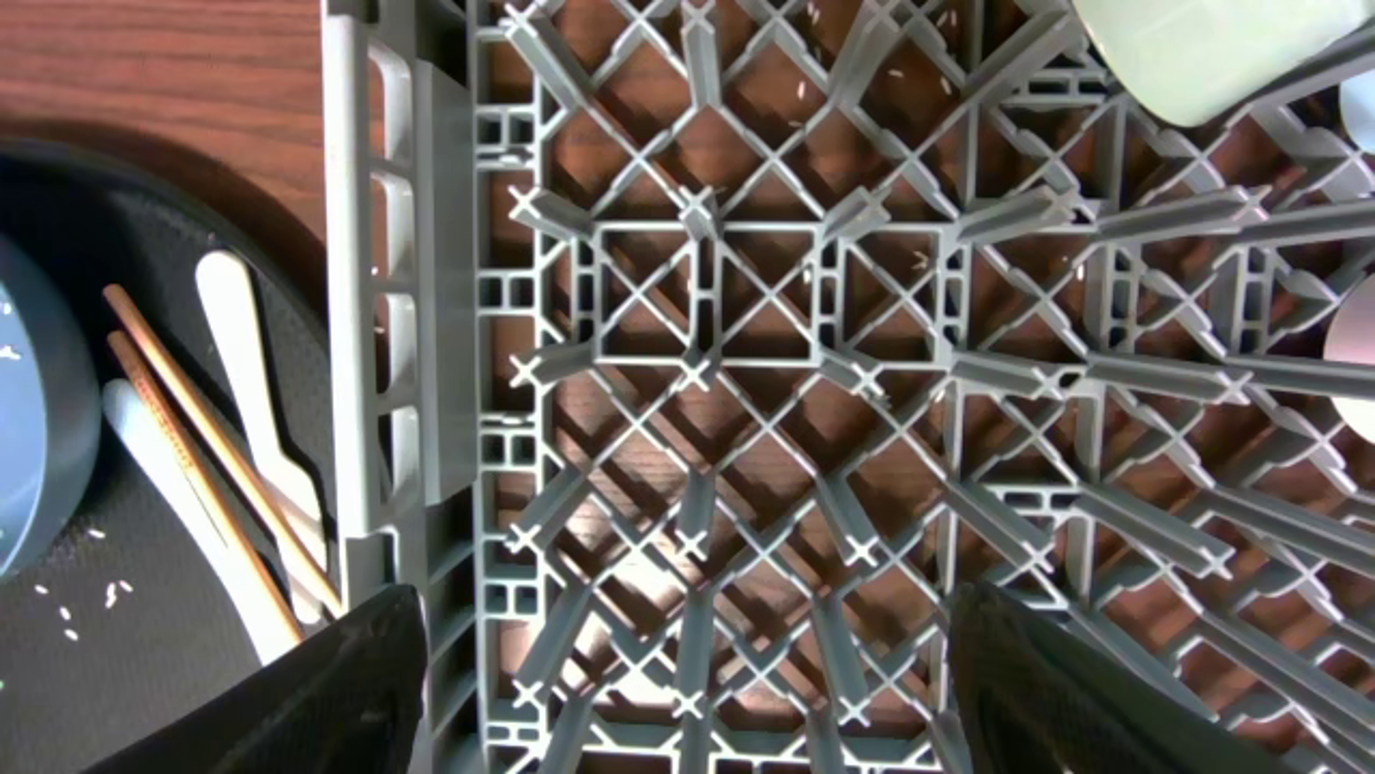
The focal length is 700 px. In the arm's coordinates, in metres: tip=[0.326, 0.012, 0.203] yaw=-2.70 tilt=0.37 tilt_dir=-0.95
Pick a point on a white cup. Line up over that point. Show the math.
White cup: pixel (1195, 52)
Going straight down, the gripper lands at: (716, 432)
Offset right in the picture ~ 0.126 m
Offset up in the picture ~ 0.117 m
Picture right, in the arm's axes = (cos(yaw), sin(yaw)) = (cos(-2.70), sin(-2.70)) = (-0.904, -0.427)
Picture up, in the arm's axes = (-sin(yaw), cos(yaw)) = (0.427, -0.904)
Move = offset right * picture right + offset up * picture up = 0.126 * (-0.904, -0.427) + 0.117 * (0.427, -0.904) = (-0.064, -0.160) m
Target = tip + move = (0.326, 0.012) + (-0.064, -0.160) = (0.262, -0.148) m
Distance to move = sqrt((-0.064)**2 + (-0.160)**2) = 0.172 m
Lined up before the move (within 0.02 m)? 0.172 >= 0.02, so no
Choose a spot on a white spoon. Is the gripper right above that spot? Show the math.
White spoon: pixel (222, 271)
Going straight down, the gripper lands at: (716, 432)
Offset right in the picture ~ -0.217 m
Offset up in the picture ~ 0.068 m
Picture right, in the arm's axes = (cos(yaw), sin(yaw)) = (cos(-2.70), sin(-2.70)) = (-0.904, -0.427)
Picture up, in the arm's axes = (-sin(yaw), cos(yaw)) = (0.427, -0.904)
Move = offset right * picture right + offset up * picture up = -0.217 * (-0.904, -0.427) + 0.068 * (0.427, -0.904) = (0.225, 0.031) m
Target = tip + move = (0.326, 0.012) + (0.225, 0.031) = (0.551, 0.043) m
Distance to move = sqrt(0.225**2 + 0.031**2) = 0.227 m
Lined up (within 0.02 m)? 0.227 >= 0.02, so no
